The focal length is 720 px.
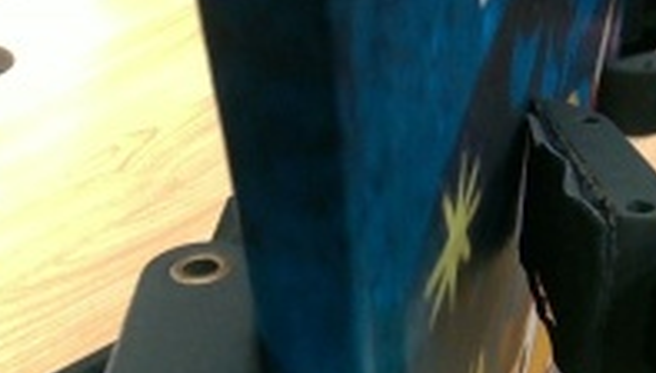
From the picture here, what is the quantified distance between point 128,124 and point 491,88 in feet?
1.18

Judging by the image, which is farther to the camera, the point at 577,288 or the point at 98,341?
the point at 98,341

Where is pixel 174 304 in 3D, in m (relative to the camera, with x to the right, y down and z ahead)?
(-0.015, 0.012, 0.074)

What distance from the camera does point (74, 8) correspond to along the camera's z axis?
530 mm

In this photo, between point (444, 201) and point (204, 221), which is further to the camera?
point (204, 221)

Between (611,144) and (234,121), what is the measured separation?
6.1 centimetres

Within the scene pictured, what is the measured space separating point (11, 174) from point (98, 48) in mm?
140

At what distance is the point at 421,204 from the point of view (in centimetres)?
6.7

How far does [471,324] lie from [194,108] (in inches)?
14.30

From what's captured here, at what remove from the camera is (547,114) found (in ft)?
0.34

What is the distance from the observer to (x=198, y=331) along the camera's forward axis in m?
0.07

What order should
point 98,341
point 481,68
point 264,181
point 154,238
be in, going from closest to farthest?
point 264,181
point 481,68
point 98,341
point 154,238

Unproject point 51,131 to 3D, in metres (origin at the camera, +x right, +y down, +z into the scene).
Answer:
(-0.150, -0.030, 0.407)

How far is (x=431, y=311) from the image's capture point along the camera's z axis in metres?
0.07

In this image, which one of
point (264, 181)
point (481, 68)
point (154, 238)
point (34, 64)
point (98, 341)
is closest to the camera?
point (264, 181)

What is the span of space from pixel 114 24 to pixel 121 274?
0.820 ft

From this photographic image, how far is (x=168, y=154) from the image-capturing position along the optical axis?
15.69 inches

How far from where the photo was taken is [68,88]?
443 millimetres

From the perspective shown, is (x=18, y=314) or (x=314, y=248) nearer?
(x=314, y=248)

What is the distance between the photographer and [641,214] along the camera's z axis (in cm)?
7.5

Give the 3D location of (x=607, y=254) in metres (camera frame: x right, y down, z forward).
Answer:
(0.031, 0.007, 0.076)

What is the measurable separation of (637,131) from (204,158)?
0.25m

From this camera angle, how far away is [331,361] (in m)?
0.06
